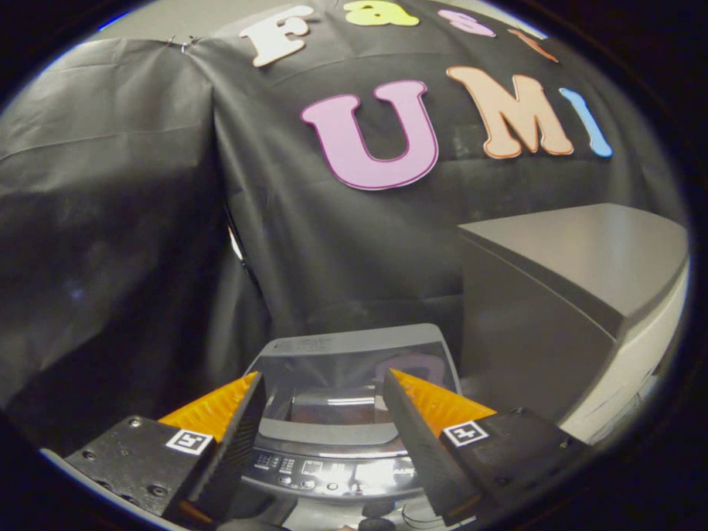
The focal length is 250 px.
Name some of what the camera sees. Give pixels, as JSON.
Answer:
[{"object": "large grey box-like cabinet", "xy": [566, 295]}, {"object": "small grey washing machine", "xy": [341, 349]}, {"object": "control panel", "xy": [335, 473]}]

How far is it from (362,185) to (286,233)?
7.0 cm

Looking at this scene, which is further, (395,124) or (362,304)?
(362,304)

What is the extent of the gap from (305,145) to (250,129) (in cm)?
4.8

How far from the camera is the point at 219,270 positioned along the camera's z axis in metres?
0.172

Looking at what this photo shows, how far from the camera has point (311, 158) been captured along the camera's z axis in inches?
6.65

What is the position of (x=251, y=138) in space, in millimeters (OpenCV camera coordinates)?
(-75, -114, 161)

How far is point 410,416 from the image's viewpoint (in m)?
0.086

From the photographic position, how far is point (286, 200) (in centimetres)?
17.9

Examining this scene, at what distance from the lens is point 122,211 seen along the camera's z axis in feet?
0.316

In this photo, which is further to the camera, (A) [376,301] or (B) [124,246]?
(A) [376,301]

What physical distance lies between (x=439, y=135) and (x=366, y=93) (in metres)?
0.063

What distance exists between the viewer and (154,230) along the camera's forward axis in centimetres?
11.9

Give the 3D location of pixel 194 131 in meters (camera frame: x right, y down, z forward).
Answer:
(-0.114, -0.117, 0.135)

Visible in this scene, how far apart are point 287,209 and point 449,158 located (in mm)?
125

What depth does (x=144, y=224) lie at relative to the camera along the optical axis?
0.112m

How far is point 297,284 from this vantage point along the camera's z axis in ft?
0.650

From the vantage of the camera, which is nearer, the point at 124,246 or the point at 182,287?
the point at 124,246
